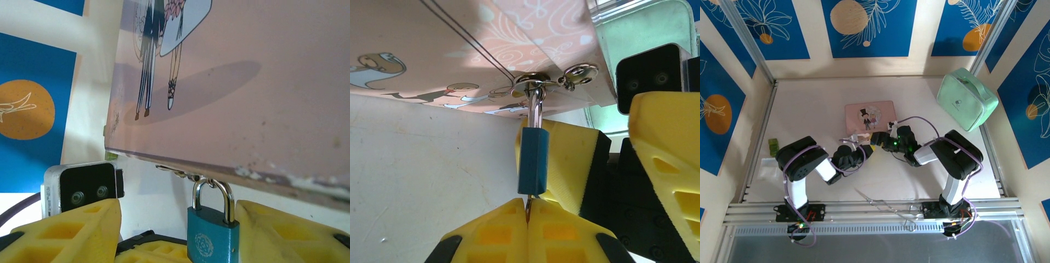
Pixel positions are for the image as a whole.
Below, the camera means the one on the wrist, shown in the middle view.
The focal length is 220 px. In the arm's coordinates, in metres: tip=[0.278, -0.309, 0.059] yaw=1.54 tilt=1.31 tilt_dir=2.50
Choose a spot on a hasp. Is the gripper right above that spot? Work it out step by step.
Hasp: pixel (533, 82)
Going straight down, the gripper lands at: (453, 215)
Offset right in the image ≈ -0.023 m (measured in the arm's xy plane; from this camera angle, the point appears right of the landing spot)
Offset up in the image ≈ 0.049 m
Image right, in the arm's axes = (cos(yaw), sin(yaw)) = (cos(1.54), sin(1.54)) = (0.031, 1.000)
Image up, in the arm's axes = (-sin(yaw), cos(yaw)) = (-1.000, 0.031)
Move = offset right * image right + offset up * image up = -0.023 * (0.031, 1.000) + 0.049 * (-1.000, 0.031) = (-0.050, -0.021) m
Goal = tip + move = (0.278, -0.309) + (-0.050, -0.021) = (0.228, -0.330) m
Distance to move = sqrt((-0.050)^2 + (-0.021)^2) = 0.054 m
Lined up (within 0.02 m)? 0.054 >= 0.02, so no
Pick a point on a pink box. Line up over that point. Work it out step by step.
Pink box: pixel (432, 44)
Going straight down, the gripper lands at: (453, 215)
Offset right in the image ≈ -0.065 m
Offset up in the image ≈ 0.034 m
Image right, in the arm's axes = (cos(yaw), sin(yaw)) = (cos(1.54), sin(1.54)) = (0.031, 1.000)
Image up, in the arm's axes = (-sin(yaw), cos(yaw)) = (-1.000, 0.031)
Move = offset right * image right + offset up * image up = -0.065 * (0.031, 1.000) + 0.034 * (-1.000, 0.031) = (-0.036, -0.064) m
Goal = tip + move = (0.278, -0.309) + (-0.036, -0.064) = (0.242, -0.373) m
Distance to move = sqrt((-0.036)^2 + (-0.064)^2) = 0.073 m
Lined up to begin with (within 0.02 m)? 0.073 >= 0.02, so no
